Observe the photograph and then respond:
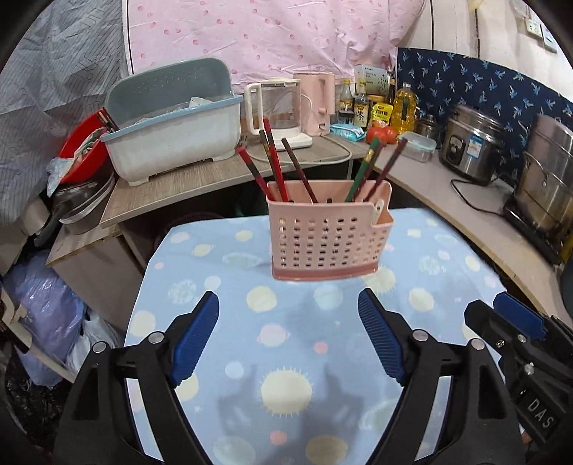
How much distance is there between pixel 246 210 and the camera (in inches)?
31.13

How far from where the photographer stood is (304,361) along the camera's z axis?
246mm

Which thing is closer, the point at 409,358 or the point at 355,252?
the point at 409,358

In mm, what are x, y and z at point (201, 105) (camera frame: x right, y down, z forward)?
(-208, -307, 442)

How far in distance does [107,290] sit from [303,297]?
0.695m

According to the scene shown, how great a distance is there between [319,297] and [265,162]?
1.262 ft

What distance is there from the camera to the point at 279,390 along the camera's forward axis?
216 millimetres

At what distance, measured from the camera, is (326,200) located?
324mm

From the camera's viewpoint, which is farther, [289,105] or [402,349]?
[289,105]

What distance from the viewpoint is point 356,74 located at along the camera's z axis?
0.870 meters

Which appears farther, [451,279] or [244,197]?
[244,197]

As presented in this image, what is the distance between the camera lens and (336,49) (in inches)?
28.64

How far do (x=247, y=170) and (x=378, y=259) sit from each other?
37.3cm

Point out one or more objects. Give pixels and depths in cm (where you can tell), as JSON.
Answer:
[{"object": "rice cooker", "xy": [472, 142]}, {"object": "blue spotted cloth", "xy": [286, 357], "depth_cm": 25.1}, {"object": "dish rack", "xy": [172, 121], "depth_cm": 43.1}, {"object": "steel pot", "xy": [546, 174]}, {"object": "pink perforated utensil holder", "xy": [328, 233], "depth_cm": 29.1}]

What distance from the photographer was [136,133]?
40.2 centimetres

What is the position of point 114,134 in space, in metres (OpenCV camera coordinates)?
(-0.413, -0.234, 0.369)

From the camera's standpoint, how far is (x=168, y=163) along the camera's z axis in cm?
51.2

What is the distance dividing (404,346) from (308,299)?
0.262 metres
